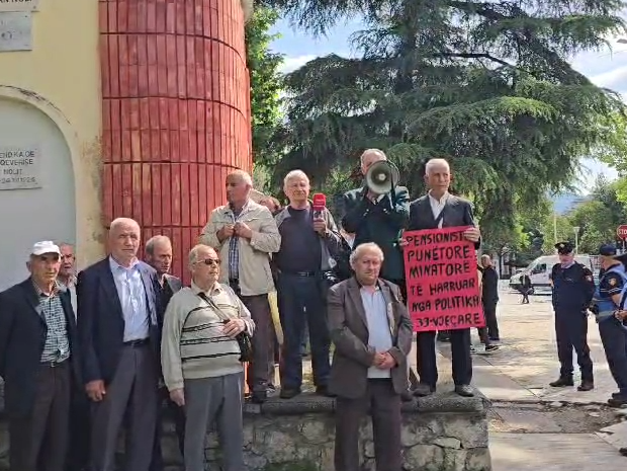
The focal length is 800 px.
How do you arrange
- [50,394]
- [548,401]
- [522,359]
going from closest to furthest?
1. [50,394]
2. [548,401]
3. [522,359]

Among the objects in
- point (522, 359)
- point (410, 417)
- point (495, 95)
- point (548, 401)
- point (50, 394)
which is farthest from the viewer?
point (495, 95)

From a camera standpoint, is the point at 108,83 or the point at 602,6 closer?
the point at 108,83

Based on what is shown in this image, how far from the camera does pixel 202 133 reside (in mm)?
6818

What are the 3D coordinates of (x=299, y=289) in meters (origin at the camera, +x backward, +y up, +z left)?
(-6.02, -0.40, 0.10)

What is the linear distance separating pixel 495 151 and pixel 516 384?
5.99 m

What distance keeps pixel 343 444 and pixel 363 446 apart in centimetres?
71

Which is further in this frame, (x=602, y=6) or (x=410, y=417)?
(x=602, y=6)

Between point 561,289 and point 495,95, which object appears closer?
point 561,289

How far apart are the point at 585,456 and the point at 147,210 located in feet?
14.0

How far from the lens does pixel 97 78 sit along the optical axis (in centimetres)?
670

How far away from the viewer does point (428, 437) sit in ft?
19.9

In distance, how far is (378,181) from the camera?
19.0ft

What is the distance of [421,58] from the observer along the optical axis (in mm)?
15978

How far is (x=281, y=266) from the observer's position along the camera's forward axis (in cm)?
606

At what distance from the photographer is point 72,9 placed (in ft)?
21.9

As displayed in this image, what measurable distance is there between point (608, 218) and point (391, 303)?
6732 centimetres

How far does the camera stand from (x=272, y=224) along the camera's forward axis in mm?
5915

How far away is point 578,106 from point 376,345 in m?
11.7

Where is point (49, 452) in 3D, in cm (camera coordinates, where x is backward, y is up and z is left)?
(-521, -142, 174)

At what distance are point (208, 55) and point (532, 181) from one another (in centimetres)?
1051

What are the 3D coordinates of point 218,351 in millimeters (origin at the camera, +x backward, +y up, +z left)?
(-5184, -755, 614)

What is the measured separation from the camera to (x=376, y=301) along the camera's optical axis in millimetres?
5421
